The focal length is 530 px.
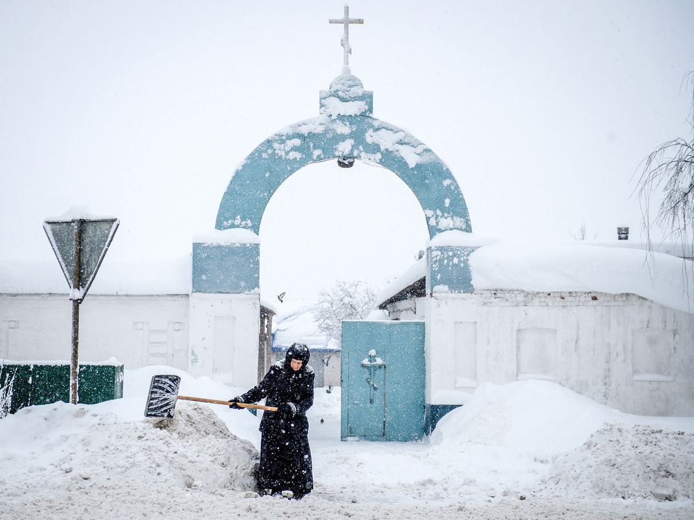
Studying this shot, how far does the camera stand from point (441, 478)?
265 inches

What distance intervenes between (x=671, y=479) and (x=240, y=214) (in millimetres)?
8347

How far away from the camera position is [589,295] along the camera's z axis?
10.4 m

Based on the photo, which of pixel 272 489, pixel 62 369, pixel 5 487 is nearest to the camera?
pixel 5 487

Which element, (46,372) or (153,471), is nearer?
(153,471)

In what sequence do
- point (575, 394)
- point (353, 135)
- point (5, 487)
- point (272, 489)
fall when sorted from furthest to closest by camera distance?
1. point (353, 135)
2. point (575, 394)
3. point (272, 489)
4. point (5, 487)

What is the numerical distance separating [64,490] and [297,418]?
2.48 metres

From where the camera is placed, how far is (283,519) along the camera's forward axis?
4434 mm

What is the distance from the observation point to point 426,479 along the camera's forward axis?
652 centimetres

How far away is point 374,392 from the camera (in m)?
10.6

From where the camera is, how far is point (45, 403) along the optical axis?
7217mm

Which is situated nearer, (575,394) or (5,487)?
(5,487)

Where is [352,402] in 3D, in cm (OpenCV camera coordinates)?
(12, 283, 1054)

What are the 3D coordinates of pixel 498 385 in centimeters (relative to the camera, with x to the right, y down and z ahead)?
(290, 240, 1014)

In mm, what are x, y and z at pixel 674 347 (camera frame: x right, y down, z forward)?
(6223, 1659, 10120)

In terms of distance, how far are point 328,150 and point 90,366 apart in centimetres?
612

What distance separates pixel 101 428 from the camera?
583 cm

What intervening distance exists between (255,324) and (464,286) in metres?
4.24

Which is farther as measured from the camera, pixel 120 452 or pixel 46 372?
pixel 46 372

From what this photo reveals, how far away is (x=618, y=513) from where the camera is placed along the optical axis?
15.4 feet

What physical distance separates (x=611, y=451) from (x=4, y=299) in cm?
1124

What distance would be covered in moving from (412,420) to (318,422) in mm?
4977

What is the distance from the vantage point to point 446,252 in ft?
35.4
